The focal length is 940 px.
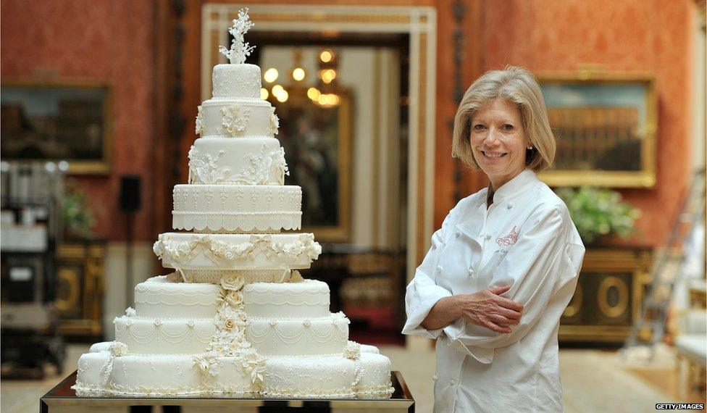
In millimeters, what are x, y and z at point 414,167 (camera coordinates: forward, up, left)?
(11109, 465, -721)

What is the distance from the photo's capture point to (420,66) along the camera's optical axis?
36.2 ft

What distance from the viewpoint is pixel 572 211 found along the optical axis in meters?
11.4

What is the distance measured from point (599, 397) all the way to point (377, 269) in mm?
6993

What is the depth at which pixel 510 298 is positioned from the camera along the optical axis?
3.24m

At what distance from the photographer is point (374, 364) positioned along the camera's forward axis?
15.0ft

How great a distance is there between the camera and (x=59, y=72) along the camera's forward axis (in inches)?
467

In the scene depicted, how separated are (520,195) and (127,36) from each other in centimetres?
929

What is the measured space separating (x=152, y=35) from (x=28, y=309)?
13.5 feet

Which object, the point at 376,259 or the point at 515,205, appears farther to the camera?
the point at 376,259

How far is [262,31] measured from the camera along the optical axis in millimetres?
11078

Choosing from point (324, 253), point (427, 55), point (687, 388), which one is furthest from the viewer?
point (324, 253)

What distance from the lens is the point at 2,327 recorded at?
364 inches

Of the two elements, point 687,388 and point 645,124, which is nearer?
point 687,388

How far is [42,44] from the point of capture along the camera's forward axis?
466 inches

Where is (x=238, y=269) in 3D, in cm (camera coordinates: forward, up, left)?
(475, -32, 58)

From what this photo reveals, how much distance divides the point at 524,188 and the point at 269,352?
68.0 inches

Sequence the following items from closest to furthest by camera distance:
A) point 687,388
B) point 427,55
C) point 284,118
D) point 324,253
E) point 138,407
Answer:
point 138,407
point 687,388
point 427,55
point 324,253
point 284,118

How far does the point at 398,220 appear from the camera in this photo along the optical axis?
1254cm

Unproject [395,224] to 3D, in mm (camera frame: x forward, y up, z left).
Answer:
(15047, -295, -665)

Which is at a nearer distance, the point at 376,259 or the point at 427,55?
the point at 427,55

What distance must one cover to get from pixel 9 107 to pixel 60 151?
83 cm

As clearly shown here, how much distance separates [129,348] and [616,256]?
25.8ft
